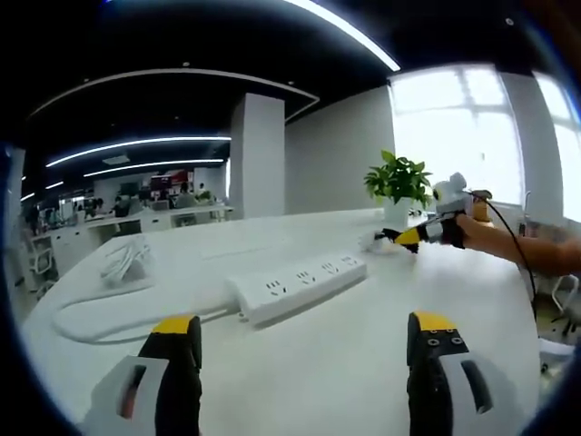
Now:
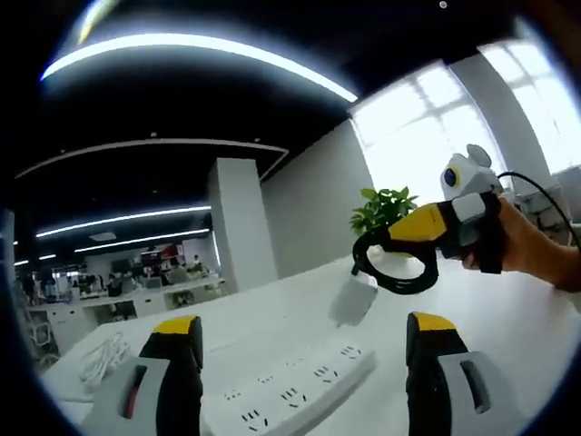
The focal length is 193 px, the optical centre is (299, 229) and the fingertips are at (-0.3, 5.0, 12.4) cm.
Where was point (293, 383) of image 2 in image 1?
[306, 269]
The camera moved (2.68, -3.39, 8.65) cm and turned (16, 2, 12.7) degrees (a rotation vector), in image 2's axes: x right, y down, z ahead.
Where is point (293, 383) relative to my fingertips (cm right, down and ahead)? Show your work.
Same point in image 1: (306, 269)
Lens distortion: too large to triangulate
Depth ≈ 14.8 cm
Right of the camera ≈ -0.6 cm
Down from the camera ≈ 15.5 cm
Offset = (right, down, depth) - fingertips = (-0.6, 15.5, 14.8) - (-0.3, 5.0, 12.4) = (-0.3, 10.5, 2.4) cm
Between the fingers? no
